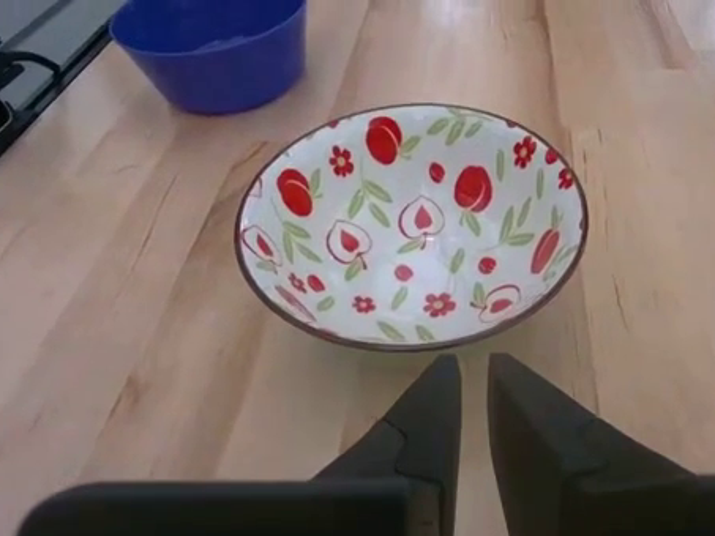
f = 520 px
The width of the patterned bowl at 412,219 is 11.7 centimetres.
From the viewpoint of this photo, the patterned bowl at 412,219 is 22.9 centimetres away.
